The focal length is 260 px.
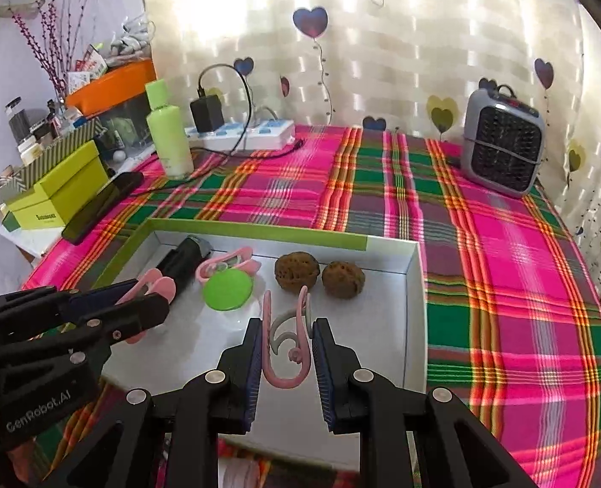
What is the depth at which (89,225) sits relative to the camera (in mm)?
281

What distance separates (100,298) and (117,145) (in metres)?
0.531

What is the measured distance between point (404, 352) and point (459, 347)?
0.143 ft

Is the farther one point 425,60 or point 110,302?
point 425,60

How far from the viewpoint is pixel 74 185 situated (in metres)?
0.322

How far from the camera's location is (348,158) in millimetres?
347

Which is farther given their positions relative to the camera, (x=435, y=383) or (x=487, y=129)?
(x=487, y=129)

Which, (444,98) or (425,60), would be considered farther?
(444,98)

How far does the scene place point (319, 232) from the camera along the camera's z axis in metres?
0.186

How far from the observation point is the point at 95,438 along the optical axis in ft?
0.122

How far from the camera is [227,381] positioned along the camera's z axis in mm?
71

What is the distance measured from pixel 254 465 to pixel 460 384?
13.2 cm

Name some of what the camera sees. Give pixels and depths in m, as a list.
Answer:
- small white roll (238, 481): 0.081 m

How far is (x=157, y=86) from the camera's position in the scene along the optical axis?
262 millimetres

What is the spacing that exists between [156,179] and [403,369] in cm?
41.2

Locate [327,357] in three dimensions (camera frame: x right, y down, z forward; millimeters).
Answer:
(10, 40, 87)

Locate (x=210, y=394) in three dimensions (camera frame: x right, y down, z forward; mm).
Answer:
(-26, 44, 65)

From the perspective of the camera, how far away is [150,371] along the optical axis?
5.79 inches
